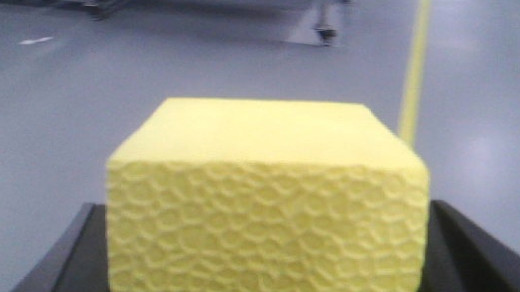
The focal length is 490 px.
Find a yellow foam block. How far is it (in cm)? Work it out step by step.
Position in the image: (265, 197)
Edge pixels: (107, 227), (427, 227)
Span in pixels = 427 - 107 = 320 px
Real span ≈ 5.5 cm
Distance from the camera = focal length · real span / span in pixels = 490 · 5.5 / 320 = 8.4 cm
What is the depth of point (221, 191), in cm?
8.1
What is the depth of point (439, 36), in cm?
260.0
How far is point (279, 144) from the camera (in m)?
0.087
